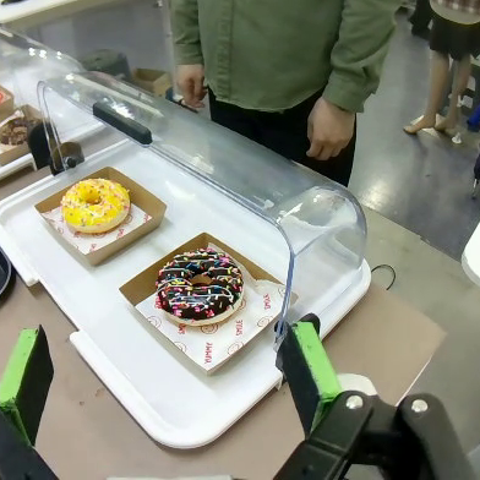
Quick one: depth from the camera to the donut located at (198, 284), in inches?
17.9 inches

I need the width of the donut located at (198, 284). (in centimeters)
9.0 centimeters

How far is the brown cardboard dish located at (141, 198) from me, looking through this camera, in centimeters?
60.3 centimeters

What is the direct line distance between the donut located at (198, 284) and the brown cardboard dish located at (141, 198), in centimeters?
18.8 centimeters

